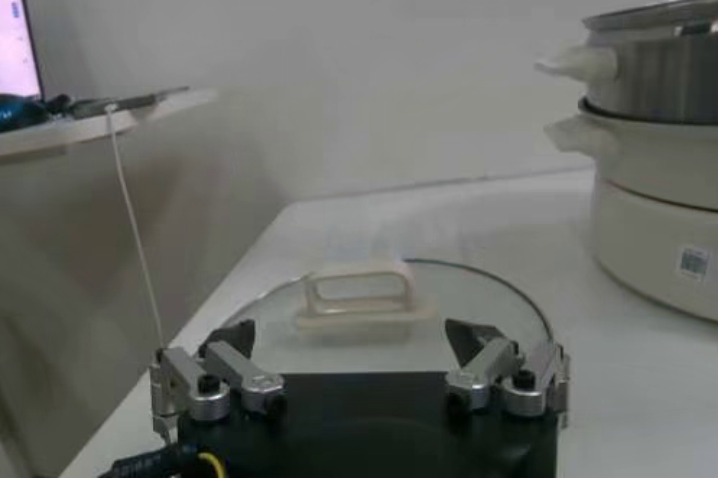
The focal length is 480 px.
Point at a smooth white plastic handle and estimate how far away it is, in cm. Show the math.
Position in the image: (587, 64)
Edge pixels: (535, 64), (617, 64)
Size in pixels = 617 - 535 = 82 px
Physical size: about 6.2 cm
Distance = focal length * physical size / size in pixels = 480 * 6.2 / 82 = 36.3 cm
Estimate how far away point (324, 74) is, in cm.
74.3
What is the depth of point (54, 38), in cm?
81.4
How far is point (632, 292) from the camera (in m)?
0.395
